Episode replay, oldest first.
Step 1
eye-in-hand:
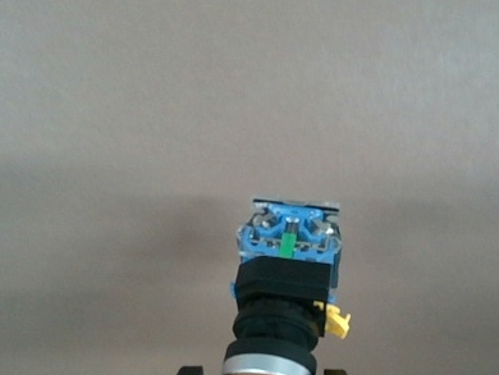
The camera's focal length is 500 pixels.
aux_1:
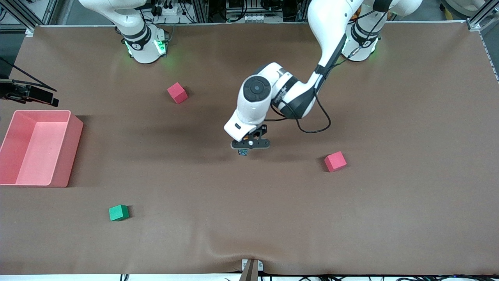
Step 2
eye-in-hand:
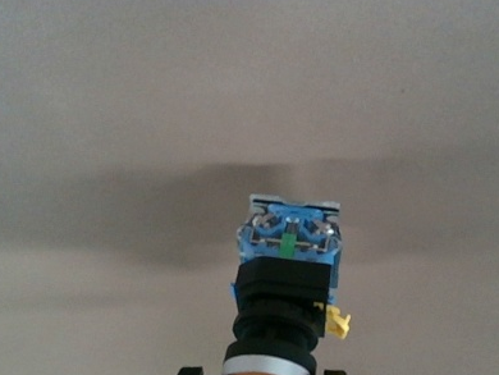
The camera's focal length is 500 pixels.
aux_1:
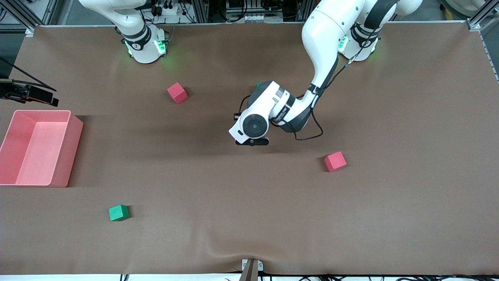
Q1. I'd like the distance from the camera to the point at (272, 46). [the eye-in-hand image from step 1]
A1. 0.282m

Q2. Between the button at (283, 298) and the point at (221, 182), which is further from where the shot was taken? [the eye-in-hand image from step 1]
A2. the point at (221, 182)

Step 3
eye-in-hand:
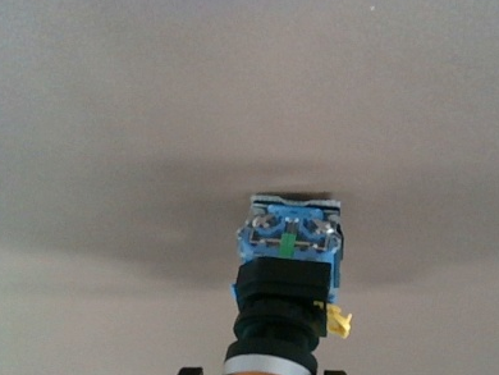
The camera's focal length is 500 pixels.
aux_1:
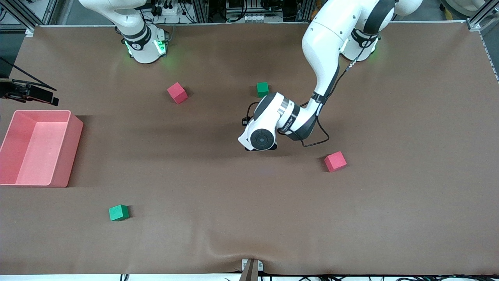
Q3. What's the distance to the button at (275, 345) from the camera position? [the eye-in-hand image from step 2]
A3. 0.141m

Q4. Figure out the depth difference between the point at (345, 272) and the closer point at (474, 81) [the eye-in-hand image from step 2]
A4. 0.061m

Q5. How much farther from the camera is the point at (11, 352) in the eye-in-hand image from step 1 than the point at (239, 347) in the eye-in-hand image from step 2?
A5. 0.154m

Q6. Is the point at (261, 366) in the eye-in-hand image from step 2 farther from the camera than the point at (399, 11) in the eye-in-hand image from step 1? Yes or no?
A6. no

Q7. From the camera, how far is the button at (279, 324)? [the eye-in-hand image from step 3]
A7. 0.149m

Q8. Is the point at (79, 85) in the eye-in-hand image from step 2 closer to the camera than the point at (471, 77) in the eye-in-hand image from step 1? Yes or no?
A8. yes

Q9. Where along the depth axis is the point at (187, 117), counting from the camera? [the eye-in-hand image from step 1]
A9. 0.285m

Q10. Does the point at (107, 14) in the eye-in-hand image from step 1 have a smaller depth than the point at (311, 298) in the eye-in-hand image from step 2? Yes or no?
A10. no

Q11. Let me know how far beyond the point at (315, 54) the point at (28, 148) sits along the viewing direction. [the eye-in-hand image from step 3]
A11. 0.032m

